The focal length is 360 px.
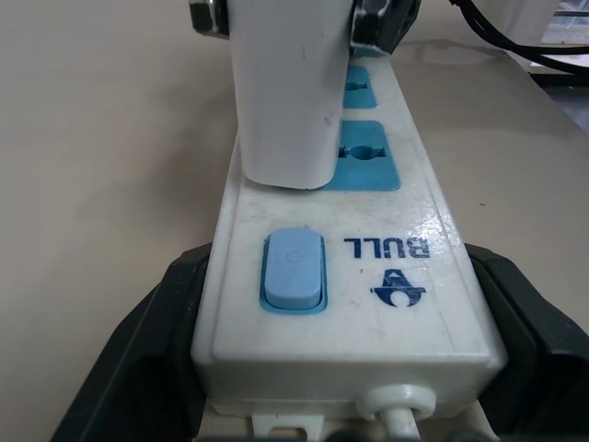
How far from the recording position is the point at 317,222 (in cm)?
8.5

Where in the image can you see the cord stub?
(397, 405)

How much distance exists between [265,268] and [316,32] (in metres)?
0.04

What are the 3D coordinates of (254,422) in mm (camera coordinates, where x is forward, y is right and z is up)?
(79, -9, -44)

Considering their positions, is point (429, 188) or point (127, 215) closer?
point (429, 188)

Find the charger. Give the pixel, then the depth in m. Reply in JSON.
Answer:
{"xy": [286, 92], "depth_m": 0.070}

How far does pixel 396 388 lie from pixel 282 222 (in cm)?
4.2

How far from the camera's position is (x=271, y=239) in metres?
0.08

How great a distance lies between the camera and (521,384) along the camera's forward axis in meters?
0.06

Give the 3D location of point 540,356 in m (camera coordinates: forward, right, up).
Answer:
(0.059, 0.040, -0.022)

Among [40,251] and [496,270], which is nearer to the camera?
[496,270]

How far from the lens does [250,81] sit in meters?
0.07

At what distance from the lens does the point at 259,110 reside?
0.243ft

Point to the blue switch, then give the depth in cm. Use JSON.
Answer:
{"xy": [294, 270], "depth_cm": 7.1}

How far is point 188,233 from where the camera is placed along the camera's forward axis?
112 mm

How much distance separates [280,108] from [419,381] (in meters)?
0.06

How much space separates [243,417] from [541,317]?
64mm

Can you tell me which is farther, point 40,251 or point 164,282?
point 40,251

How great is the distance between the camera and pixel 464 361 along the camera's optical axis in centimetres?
6.3

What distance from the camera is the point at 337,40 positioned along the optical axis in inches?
2.56
